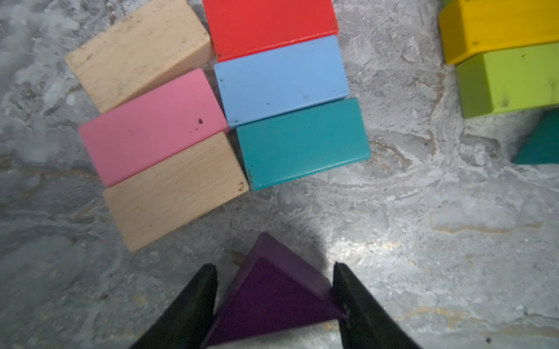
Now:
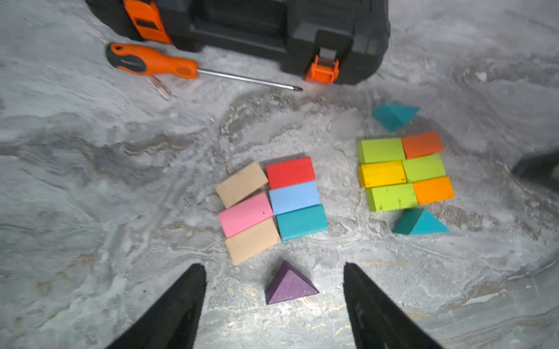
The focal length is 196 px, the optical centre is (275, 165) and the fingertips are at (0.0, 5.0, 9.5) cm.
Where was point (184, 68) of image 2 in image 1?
out of view
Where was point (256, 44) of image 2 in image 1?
out of view
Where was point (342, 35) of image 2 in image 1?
out of view
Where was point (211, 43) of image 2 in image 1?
out of view
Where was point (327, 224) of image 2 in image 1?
[367, 147]
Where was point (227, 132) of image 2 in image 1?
out of view
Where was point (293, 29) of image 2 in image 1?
out of view
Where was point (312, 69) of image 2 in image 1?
out of view
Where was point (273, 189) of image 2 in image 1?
[226, 61]
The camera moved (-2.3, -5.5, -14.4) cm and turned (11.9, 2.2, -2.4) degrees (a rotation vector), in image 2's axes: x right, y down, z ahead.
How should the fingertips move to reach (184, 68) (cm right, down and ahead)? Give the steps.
In image 1: out of view, so can't triangulate
Depth by eye ≈ 25.7 cm
Right of the camera ≈ -12.0 cm
Down from the camera ≈ -11.8 cm
From the fingertips = (right, down, depth) - fingertips = (-12.0, -11.8, 25.7) - (0.0, 5.0, 9.5) = (-12.0, -16.8, 16.2) cm
Would the fingertips close on that exact spot? no
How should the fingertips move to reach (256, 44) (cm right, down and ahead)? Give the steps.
In image 1: out of view, so can't triangulate
Depth by eye ≈ 24.2 cm
Right of the camera ≈ -2.3 cm
Down from the camera ≈ -13.9 cm
From the fingertips = (right, down, depth) - fingertips = (-2.3, -13.9, 24.2) - (0.0, 5.0, 9.5) = (-2.3, -18.9, 14.7) cm
Would the fingertips close on that exact spot? no
